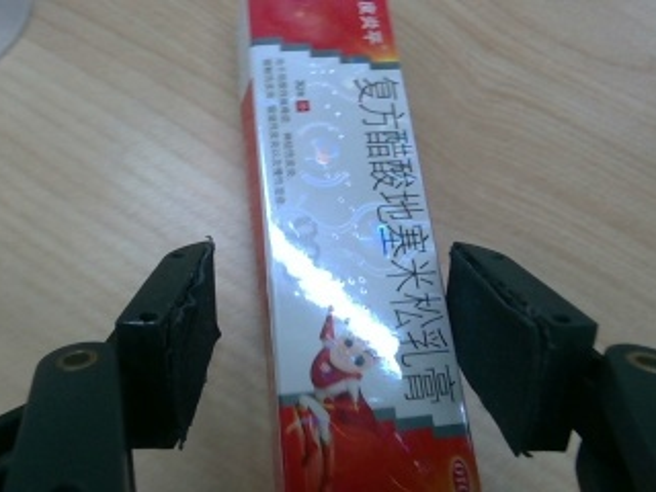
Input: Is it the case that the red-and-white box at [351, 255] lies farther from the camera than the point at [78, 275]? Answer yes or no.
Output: No.
